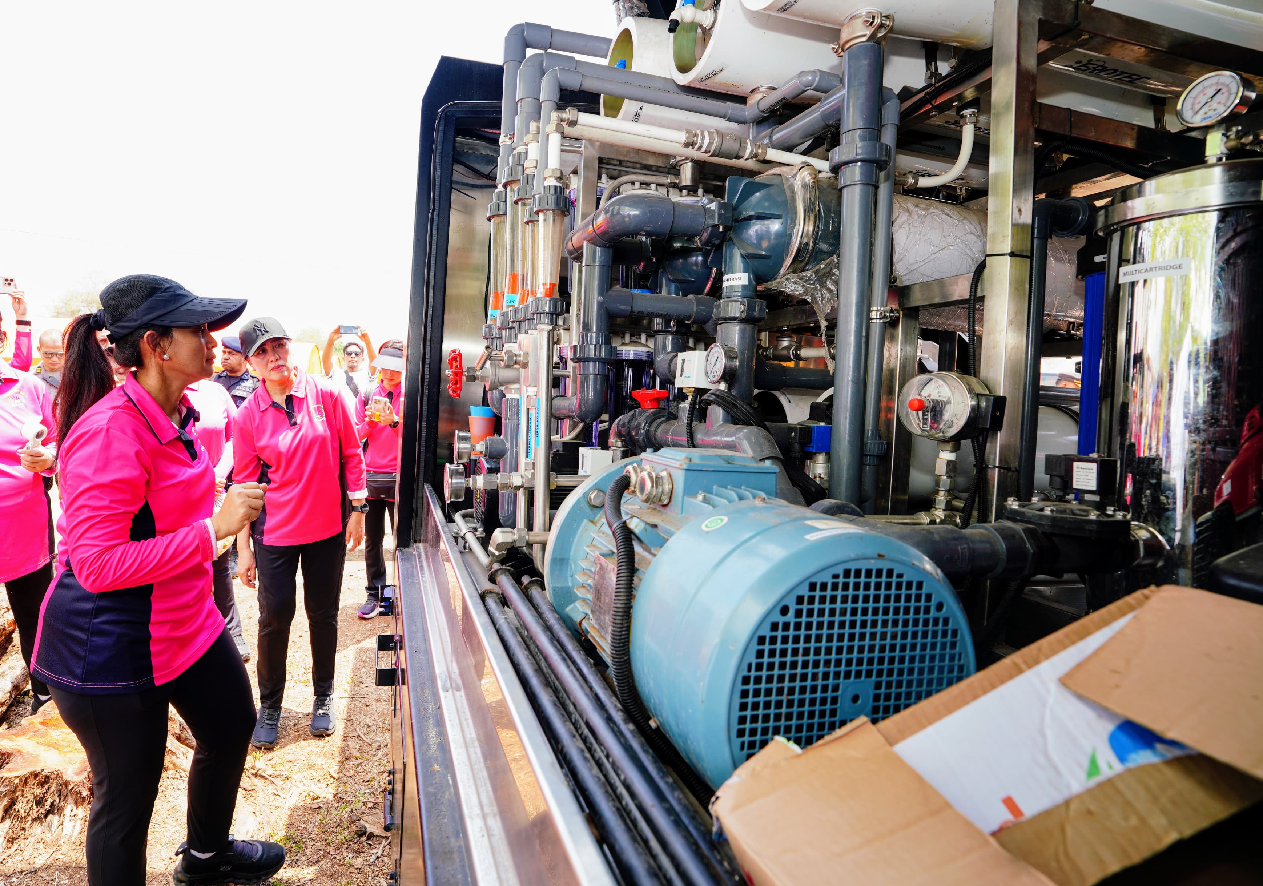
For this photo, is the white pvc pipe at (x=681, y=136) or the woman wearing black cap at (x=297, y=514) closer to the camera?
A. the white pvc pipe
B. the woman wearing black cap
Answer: A. the white pvc pipe
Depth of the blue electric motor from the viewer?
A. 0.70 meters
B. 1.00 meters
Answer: B. 1.00 meters
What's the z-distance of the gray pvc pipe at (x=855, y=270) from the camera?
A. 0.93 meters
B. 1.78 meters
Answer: B. 1.78 meters
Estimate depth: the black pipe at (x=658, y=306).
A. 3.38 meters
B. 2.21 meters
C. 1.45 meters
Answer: B. 2.21 meters
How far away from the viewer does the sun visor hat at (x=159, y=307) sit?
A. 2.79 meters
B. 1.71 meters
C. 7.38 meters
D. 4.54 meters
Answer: B. 1.71 meters
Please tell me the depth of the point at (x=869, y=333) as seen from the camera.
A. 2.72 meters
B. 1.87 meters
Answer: B. 1.87 meters
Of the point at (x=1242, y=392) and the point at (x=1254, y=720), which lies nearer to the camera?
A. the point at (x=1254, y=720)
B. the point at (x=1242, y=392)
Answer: A. the point at (x=1254, y=720)
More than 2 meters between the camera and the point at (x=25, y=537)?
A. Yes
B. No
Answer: A. Yes
